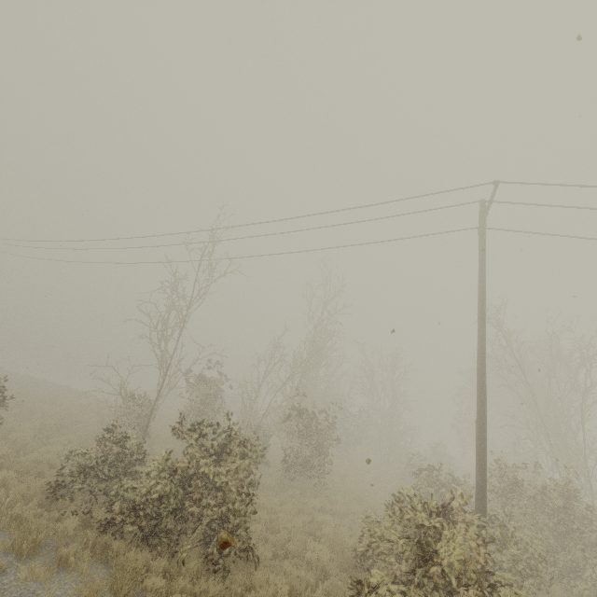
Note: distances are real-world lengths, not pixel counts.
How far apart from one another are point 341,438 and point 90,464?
20858 millimetres

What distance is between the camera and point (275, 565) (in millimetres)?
7641

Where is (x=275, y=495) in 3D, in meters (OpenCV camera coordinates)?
(-0.99, 8.56, 12.95)

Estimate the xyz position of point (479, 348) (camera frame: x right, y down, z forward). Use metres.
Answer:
(5.59, 1.54, 9.20)

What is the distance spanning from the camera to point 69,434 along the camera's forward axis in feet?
52.2

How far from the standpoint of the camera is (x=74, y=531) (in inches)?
302

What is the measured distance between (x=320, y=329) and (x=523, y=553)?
17.1 meters

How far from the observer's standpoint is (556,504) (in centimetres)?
982

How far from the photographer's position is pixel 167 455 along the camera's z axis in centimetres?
783

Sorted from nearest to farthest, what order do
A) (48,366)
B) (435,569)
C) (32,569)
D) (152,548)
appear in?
(435,569), (32,569), (152,548), (48,366)

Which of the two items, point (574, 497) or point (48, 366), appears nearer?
point (574, 497)

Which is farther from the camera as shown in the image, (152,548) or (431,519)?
(152,548)

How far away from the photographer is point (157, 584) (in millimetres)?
5930

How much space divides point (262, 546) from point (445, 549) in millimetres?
6081

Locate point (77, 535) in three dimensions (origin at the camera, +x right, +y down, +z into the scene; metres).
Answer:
(-5.70, 6.13, 7.71)

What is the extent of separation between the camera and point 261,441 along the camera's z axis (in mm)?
16719

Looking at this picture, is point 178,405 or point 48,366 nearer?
point 178,405

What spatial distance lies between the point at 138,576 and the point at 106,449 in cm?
418

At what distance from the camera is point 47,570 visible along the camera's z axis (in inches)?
242

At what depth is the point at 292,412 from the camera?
50.7ft

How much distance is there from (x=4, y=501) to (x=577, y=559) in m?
16.5

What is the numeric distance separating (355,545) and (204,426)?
592cm

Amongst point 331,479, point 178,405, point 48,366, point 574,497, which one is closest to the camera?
point 574,497
